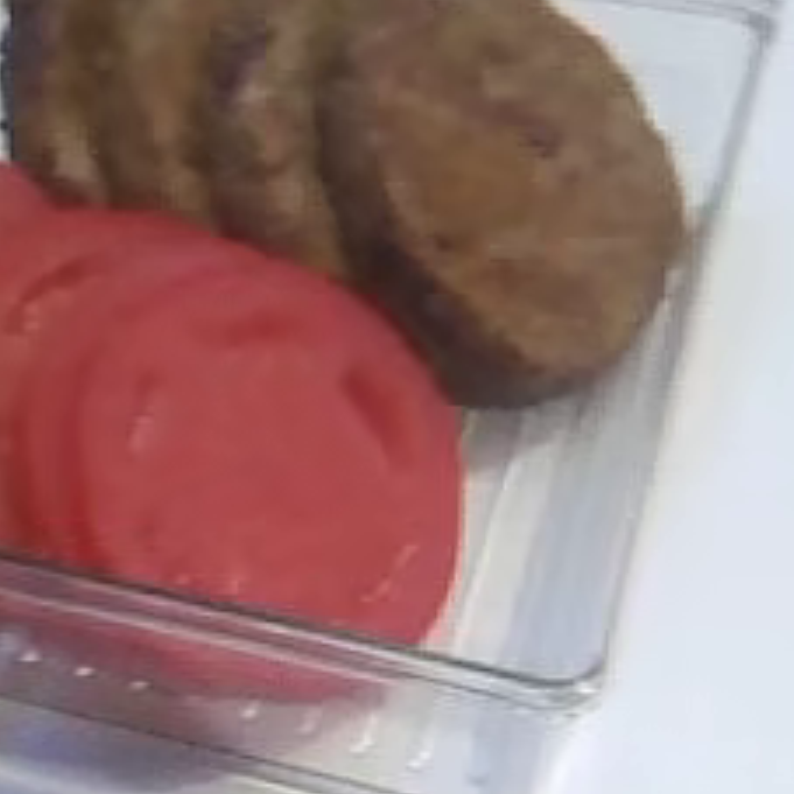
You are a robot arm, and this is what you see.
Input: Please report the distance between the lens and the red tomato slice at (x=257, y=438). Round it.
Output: 31cm.
